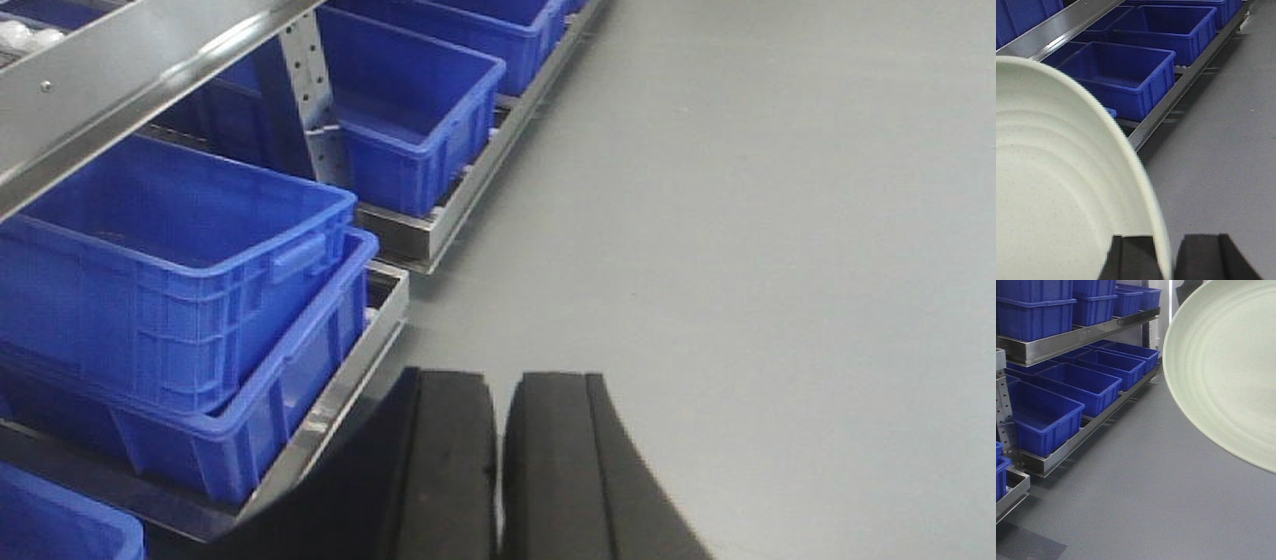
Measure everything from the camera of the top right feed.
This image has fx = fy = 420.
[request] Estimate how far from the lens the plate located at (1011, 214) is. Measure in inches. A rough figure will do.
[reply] Approximately 8 in
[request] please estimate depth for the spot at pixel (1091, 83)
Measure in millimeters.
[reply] Approximately 1843 mm
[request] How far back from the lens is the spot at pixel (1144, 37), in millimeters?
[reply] Approximately 2186 mm
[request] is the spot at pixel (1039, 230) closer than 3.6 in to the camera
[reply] No
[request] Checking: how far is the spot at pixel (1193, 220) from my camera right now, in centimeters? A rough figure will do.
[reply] Approximately 152 cm
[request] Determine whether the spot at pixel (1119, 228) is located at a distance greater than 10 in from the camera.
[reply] No
